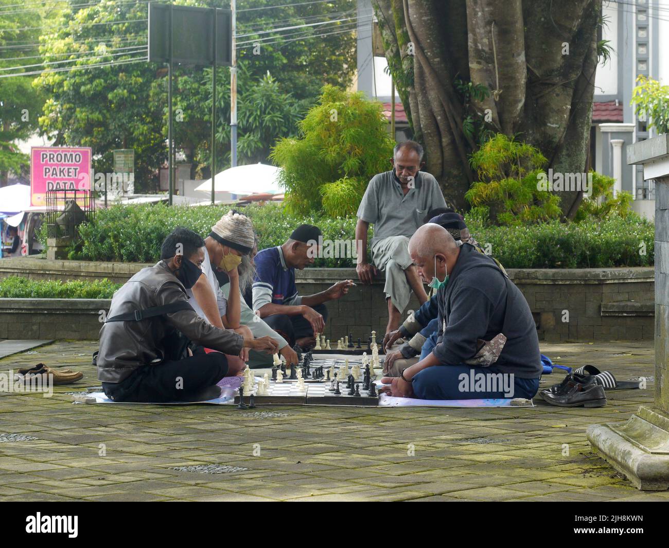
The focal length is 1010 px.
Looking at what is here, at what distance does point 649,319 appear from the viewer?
11.6 m

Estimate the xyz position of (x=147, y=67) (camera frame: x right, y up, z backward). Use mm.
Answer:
(-7836, 8689, -42469)

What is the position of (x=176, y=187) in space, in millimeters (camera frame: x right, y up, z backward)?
(-7645, 4201, -48844)

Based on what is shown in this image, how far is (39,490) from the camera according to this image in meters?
4.52

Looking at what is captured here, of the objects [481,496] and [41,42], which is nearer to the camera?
[481,496]

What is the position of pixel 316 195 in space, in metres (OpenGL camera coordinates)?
(-0.26, 1.12, -14.43)

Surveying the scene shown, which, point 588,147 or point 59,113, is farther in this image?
point 59,113

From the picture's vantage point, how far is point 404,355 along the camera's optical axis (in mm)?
7895

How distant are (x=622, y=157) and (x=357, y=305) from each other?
21063 millimetres

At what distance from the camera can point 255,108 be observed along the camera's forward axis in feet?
129

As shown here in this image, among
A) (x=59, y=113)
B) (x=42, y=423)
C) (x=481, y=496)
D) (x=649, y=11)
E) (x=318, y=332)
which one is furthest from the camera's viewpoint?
(x=59, y=113)

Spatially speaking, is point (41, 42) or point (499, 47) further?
point (41, 42)

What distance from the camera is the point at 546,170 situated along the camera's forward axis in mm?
13758

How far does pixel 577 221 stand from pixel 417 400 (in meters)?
7.94

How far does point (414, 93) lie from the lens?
543 inches

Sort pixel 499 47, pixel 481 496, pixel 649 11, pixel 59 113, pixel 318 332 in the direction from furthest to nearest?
1. pixel 59 113
2. pixel 649 11
3. pixel 499 47
4. pixel 318 332
5. pixel 481 496

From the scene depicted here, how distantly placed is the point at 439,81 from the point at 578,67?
2021mm

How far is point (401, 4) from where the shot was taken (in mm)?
13758

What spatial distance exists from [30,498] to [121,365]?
266cm

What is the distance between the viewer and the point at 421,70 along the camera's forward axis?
13609mm

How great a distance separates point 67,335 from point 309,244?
4152 millimetres

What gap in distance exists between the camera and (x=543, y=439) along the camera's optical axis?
584 cm
